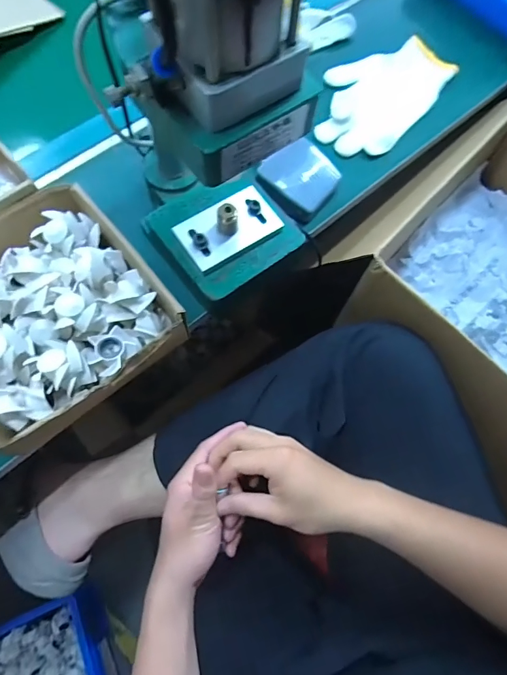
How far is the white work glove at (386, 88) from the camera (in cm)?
56.4
